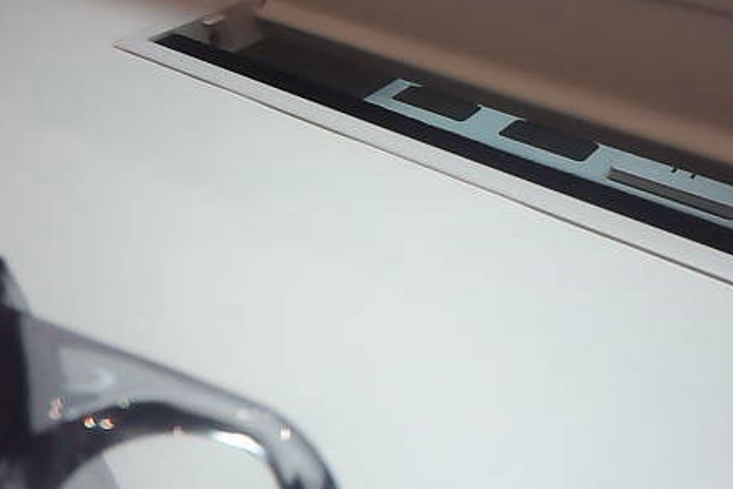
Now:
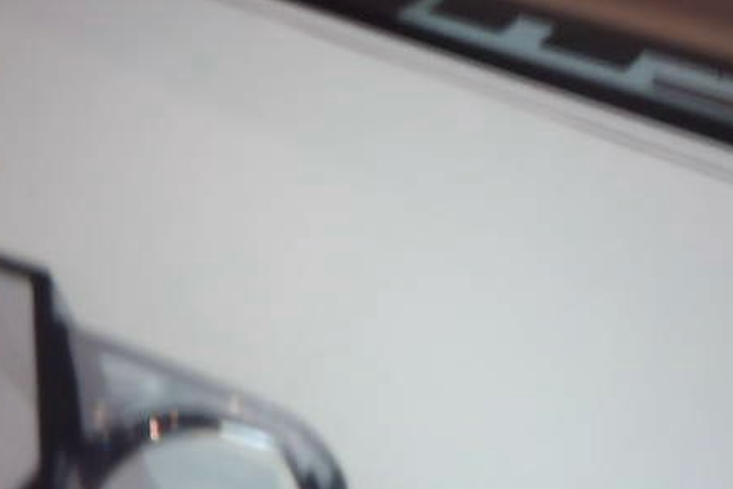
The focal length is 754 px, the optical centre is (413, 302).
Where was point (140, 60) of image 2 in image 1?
[101, 132]
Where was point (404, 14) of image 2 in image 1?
[371, 98]
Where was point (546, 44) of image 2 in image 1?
[505, 133]
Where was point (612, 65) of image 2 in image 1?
[568, 155]
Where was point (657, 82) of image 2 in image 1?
[613, 173]
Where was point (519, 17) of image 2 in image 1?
[481, 106]
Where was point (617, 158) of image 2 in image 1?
[577, 245]
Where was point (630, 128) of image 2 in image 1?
[590, 217]
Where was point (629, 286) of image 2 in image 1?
[591, 374]
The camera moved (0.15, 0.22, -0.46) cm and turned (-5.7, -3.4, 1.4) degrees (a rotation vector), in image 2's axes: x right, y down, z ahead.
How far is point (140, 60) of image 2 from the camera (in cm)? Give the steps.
Match in image 1: (101, 132)
Lens distortion: small
Corrected for the turn = (101, 132) rotated by (5.7, 3.4, -1.4) degrees = (140, 63)
Shift in y = 63 − 60 = 3 px, too small to triangulate
Depth by eye ≈ 33.8 cm
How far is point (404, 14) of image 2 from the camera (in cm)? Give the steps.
Match in image 1: (371, 98)
Lens distortion: small
Corrected for the turn = (371, 98) rotated by (5.7, 3.4, -1.4) degrees = (409, 16)
Shift in x = 409 − 404 = 5 px, too small to triangulate
Depth by eye ≈ 35.7 cm
